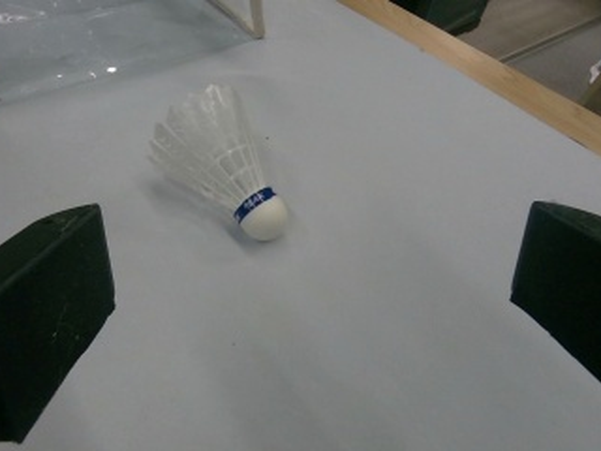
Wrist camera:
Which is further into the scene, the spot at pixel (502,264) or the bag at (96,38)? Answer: bag at (96,38)
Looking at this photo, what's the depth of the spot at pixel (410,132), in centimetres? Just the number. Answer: 30.5
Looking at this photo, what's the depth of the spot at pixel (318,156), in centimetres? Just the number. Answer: 27.5
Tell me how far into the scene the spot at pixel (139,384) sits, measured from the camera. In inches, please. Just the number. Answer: 6.7
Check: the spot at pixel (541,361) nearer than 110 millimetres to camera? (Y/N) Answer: N.
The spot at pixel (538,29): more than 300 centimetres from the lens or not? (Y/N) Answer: N.
